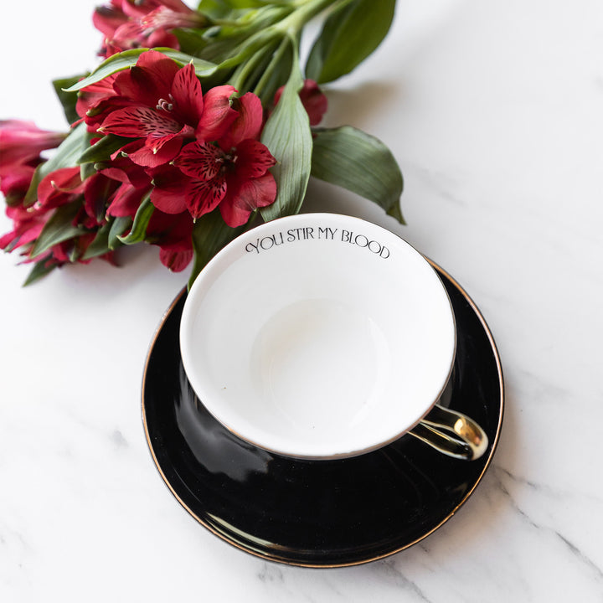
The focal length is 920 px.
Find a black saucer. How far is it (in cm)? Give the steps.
Position in the image: (316, 487)
Edge pixels: (160, 470), (492, 457)
Size in the image = √((492 − 160)² + (470 − 457)²) = 332 px
Real size ≈ 12.7 cm
Distance = focal length × real size / size in the image = 920 × 12.7 / 332 = 35.2 cm
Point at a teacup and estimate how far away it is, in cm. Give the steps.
Position in the image: (326, 342)
Edge pixels: (190, 289), (487, 437)
Size in the image = √((487 − 190)² + (437 − 289)²) = 332 px
Real size ≈ 13.4 cm
Distance = focal length × real size / size in the image = 920 × 13.4 / 332 = 37.1 cm
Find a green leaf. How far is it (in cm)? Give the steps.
Position in the image: (289, 149)
Edge pixels: (286, 214), (296, 57)
Size in the image = √((296 − 286)² + (214 − 57)²) = 157 px
Real size ≈ 6.3 cm
Distance = focal length × real size / size in the image = 920 × 6.3 / 157 = 36.9 cm
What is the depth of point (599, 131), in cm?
43.1
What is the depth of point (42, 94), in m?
0.479
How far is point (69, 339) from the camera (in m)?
0.413
